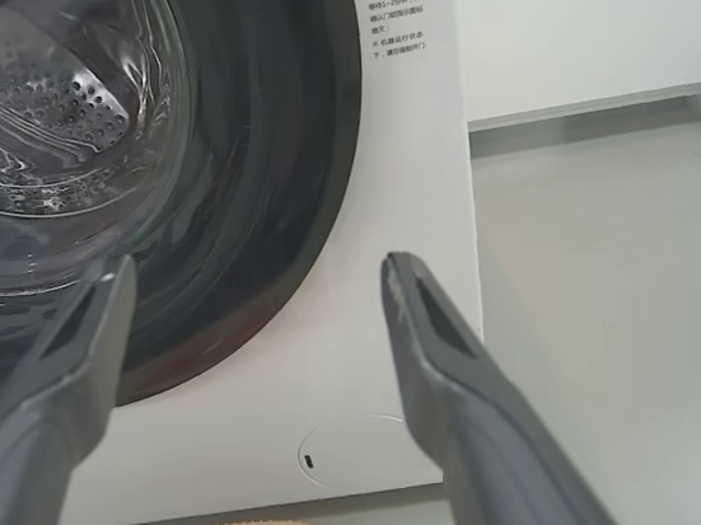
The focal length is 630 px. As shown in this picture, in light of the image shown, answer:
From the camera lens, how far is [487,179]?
44.30 inches

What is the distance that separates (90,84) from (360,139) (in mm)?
187

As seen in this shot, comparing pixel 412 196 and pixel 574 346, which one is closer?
pixel 412 196

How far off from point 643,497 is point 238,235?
0.46 m

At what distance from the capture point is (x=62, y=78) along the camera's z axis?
403 millimetres

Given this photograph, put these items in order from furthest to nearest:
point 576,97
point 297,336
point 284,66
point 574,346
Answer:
point 576,97, point 574,346, point 297,336, point 284,66

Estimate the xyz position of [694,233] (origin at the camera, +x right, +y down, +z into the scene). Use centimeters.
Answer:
(46.8, -4.1, 91.0)

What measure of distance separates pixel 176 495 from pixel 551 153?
2.903 feet

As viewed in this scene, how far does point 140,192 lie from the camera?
0.43m

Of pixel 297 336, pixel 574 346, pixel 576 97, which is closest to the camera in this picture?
pixel 297 336

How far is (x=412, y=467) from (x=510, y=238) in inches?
18.89

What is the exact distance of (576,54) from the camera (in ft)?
3.31

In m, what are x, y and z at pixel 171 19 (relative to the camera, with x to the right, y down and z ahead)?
(-0.107, -0.145, 0.362)

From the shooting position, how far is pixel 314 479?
1.914 ft

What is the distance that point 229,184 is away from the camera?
40.4 cm

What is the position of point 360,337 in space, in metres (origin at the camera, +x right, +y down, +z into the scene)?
(0.007, 0.058, 0.496)

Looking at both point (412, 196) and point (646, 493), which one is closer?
point (412, 196)

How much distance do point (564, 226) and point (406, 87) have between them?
0.66 m

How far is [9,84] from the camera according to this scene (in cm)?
40.1

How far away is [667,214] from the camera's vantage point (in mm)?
960

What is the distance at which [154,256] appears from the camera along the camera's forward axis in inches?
16.88

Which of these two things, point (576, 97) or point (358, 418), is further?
point (576, 97)

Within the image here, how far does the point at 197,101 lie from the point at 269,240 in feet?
0.33
